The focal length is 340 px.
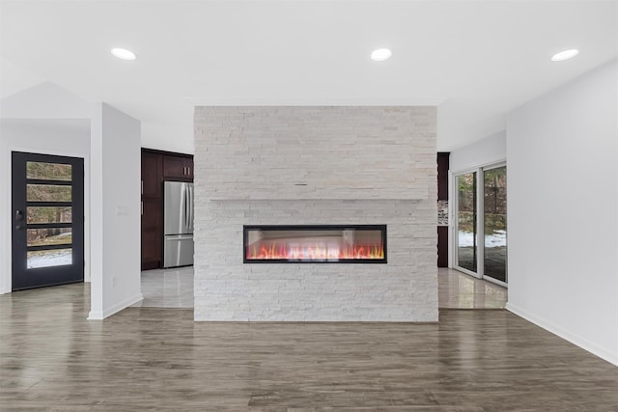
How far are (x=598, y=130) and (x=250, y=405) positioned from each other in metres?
3.42

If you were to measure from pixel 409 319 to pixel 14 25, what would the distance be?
4053mm

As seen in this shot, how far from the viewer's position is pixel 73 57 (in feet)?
8.63

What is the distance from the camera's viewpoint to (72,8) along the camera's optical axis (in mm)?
2010

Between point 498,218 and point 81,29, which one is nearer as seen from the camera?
point 81,29

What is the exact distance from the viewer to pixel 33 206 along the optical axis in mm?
5023

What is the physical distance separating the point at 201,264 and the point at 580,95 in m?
3.99

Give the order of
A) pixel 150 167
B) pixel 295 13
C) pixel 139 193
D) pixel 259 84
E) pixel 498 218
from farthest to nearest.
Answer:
pixel 150 167
pixel 498 218
pixel 139 193
pixel 259 84
pixel 295 13

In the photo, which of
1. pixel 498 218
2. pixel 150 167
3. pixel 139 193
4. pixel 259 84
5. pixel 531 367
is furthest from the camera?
pixel 150 167

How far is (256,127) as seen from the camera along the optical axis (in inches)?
141

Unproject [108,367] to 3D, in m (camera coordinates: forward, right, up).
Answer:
(2.54, -1.52, -1.22)

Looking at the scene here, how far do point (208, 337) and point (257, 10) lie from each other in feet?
9.01

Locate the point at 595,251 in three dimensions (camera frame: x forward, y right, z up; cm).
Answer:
(281, 240, -38)

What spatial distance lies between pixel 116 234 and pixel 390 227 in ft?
10.4

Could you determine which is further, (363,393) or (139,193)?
(139,193)

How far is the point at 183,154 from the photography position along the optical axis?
6.94 m

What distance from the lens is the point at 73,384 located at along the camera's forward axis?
229 cm

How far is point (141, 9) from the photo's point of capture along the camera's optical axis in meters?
2.02

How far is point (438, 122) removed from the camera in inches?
176

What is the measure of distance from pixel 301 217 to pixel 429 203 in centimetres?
137

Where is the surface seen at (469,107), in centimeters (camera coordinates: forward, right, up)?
(383, 183, 112)

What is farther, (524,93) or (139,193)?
(139,193)

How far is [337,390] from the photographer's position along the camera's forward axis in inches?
87.3
